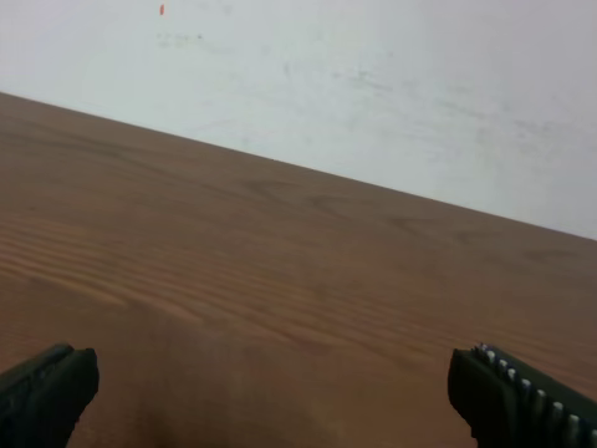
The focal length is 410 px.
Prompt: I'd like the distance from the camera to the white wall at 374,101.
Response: 571 mm.

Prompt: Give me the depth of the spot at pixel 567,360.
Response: 397 mm.

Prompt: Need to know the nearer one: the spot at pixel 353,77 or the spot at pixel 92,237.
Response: The spot at pixel 92,237.

